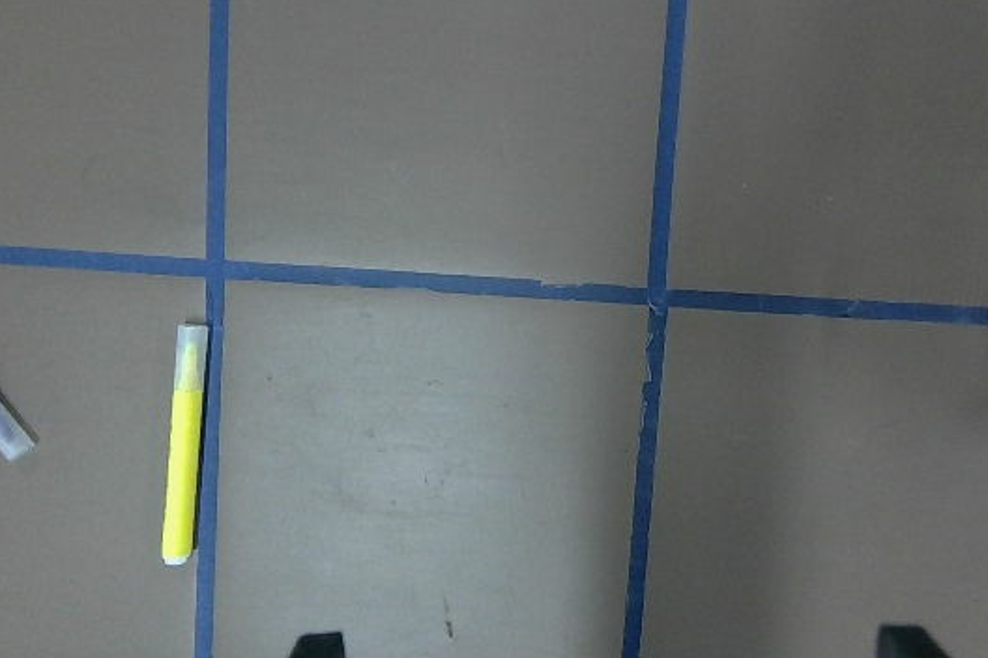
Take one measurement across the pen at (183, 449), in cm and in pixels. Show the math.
True size ≈ 13.2 cm
Endpoints: (176, 564), (192, 325)
Size in pixels = √((192 - 176)² + (564 - 325)²) = 240 px
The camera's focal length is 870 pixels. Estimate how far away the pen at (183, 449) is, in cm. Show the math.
Distance from the camera = focal length × true size / size in pixels = 870 × 13.2 / 240 = 47.9 cm
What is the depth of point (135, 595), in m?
0.491
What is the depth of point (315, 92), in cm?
46.1
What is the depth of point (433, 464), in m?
0.481
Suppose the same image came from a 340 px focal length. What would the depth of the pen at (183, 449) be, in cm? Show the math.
Distance from the camera = focal length × true size / size in pixels = 340 × 13.2 / 240 = 18.7 cm
